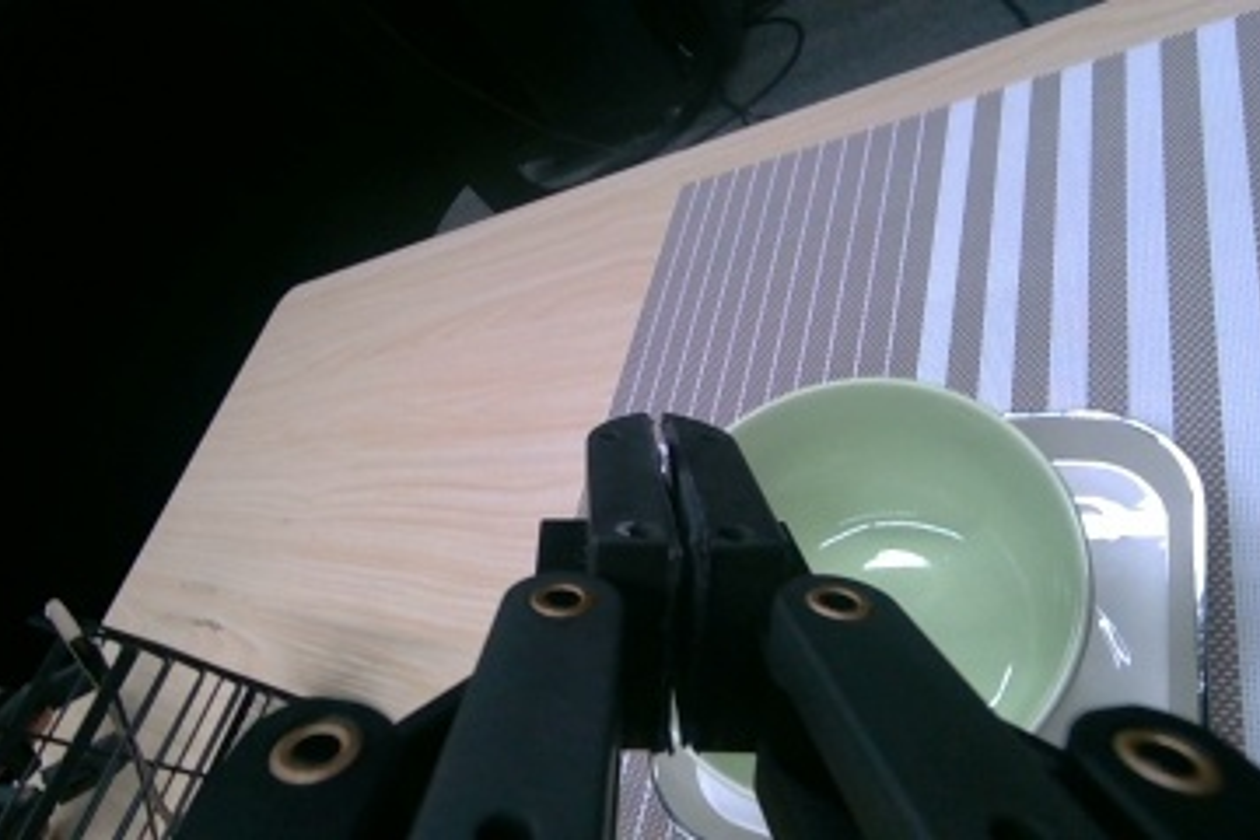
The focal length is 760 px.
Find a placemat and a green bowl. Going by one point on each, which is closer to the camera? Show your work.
Placemat: pixel (1037, 250), depth ≈ 29.1 cm
Green bowl: pixel (918, 498), depth ≈ 23.8 cm
Comparison: 23.8 < 29.1
Answer: green bowl
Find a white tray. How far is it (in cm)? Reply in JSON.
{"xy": [1125, 467], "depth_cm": 23.0}
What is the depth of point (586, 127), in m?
1.637
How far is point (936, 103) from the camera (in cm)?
36.3
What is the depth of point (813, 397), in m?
0.235
